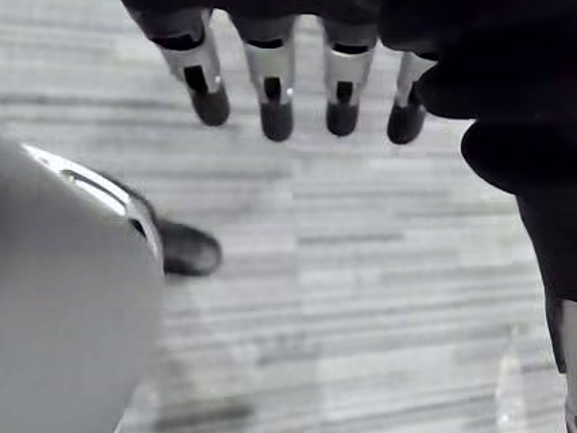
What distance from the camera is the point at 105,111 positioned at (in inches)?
22.48

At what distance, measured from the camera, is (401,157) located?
2.179ft

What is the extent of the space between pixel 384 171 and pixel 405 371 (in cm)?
31.0

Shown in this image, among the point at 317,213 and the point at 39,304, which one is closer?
the point at 39,304

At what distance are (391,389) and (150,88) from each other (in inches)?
22.08

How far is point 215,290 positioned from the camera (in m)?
0.565

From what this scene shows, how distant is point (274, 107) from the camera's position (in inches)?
6.60

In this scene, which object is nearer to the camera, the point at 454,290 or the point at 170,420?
the point at 170,420

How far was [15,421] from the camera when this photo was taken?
0.363 feet

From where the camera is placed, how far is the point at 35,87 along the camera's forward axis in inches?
21.92

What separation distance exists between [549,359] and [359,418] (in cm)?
35.2

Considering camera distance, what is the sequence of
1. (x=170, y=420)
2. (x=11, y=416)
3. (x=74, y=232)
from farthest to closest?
(x=170, y=420), (x=74, y=232), (x=11, y=416)

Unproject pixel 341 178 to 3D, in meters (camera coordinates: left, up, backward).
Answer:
(-0.084, 0.059, -0.633)

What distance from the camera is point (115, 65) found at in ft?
1.916

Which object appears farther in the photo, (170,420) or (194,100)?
(170,420)

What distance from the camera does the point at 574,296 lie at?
3.11 inches

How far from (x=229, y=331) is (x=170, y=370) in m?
0.087

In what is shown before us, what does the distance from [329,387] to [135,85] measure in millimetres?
509

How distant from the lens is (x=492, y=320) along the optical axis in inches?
25.72

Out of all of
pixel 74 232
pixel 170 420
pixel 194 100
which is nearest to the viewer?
pixel 74 232

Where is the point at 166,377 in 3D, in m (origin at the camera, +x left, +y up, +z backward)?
(0.156, -0.207, -0.534)

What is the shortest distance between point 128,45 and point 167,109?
0.109m

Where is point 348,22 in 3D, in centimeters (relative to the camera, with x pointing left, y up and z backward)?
(-1.6, 5.0, -10.5)
